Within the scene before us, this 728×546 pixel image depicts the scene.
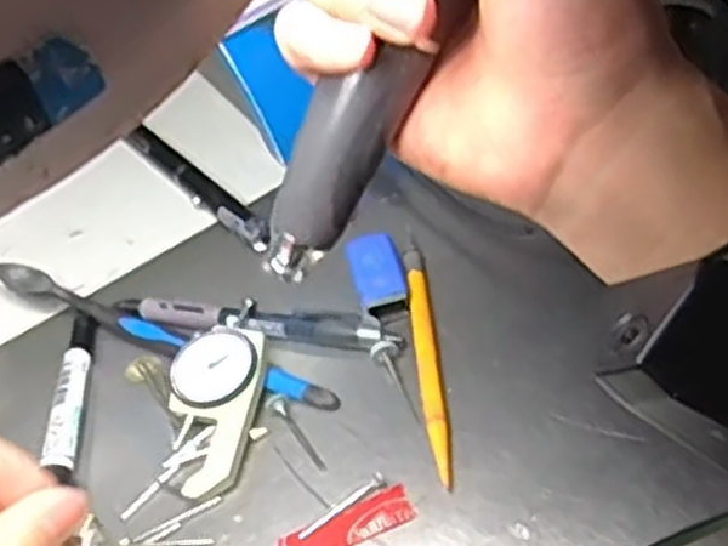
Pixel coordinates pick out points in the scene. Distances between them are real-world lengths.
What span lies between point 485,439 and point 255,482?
0.318ft

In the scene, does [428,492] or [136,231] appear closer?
[428,492]

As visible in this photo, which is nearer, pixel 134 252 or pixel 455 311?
pixel 455 311

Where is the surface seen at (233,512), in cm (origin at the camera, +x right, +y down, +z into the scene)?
(-5.2, 9.8, 38.3)

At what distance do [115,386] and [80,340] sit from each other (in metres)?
0.027

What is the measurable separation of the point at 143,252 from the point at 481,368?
198 millimetres

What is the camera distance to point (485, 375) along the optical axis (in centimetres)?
39.7

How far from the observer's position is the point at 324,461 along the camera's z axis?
390mm

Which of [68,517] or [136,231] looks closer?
[68,517]

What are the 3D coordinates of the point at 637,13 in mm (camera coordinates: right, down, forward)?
(64, -60, 214)

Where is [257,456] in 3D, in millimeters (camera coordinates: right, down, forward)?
(-43, 78, 399)

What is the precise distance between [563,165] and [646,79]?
2.9 centimetres

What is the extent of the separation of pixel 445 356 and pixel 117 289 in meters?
0.178

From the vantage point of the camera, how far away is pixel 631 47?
0.215 metres

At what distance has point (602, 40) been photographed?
0.214 m

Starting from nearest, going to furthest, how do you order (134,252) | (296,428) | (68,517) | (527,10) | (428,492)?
(527,10) → (68,517) → (428,492) → (296,428) → (134,252)

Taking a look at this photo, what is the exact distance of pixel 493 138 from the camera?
236 mm

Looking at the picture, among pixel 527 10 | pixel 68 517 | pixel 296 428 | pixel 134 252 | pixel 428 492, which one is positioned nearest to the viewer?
pixel 527 10

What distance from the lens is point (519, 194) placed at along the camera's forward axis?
0.240 m

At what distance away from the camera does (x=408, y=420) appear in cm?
39.0

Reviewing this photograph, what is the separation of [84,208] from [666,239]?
0.377 metres

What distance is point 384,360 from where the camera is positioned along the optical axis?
0.411 meters

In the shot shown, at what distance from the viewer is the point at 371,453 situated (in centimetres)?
38.5
